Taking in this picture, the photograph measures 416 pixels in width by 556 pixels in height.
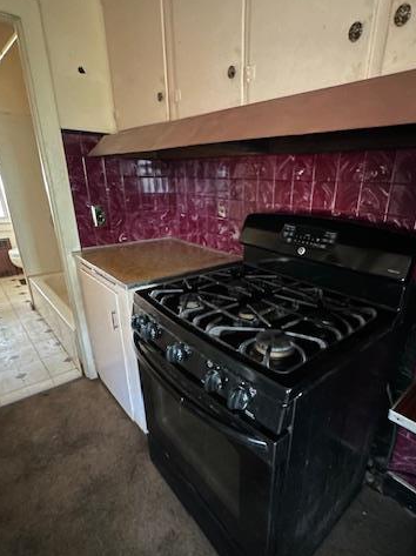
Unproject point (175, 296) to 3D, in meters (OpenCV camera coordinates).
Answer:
(-0.11, 0.08, 1.15)

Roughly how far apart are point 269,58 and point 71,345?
223 cm

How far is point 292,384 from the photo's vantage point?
0.62m

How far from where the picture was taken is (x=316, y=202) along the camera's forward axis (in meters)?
1.31

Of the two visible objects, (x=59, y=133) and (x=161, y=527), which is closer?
(x=161, y=527)

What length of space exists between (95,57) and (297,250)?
5.23 ft

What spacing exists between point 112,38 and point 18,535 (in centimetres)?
237

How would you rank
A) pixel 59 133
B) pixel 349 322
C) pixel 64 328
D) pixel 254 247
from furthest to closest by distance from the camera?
pixel 64 328, pixel 59 133, pixel 254 247, pixel 349 322

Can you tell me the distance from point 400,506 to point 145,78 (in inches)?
90.2

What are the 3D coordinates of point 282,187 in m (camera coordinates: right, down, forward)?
(0.36, -0.42, 1.44)

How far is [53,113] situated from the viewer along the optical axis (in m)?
1.78

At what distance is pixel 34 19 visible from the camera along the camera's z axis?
1.66 m

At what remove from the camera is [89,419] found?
1.86 m

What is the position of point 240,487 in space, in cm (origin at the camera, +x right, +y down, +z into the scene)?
(10, 60, 83)

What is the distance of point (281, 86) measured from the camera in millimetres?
924

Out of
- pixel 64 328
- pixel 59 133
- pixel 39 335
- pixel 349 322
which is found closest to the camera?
pixel 349 322

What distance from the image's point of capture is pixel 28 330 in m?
3.00

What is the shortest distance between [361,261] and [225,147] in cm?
80

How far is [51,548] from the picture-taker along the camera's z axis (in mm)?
1195

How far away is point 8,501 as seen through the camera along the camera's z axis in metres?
1.40

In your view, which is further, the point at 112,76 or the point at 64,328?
the point at 64,328

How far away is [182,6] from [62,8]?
88 cm

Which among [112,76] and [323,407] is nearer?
[323,407]
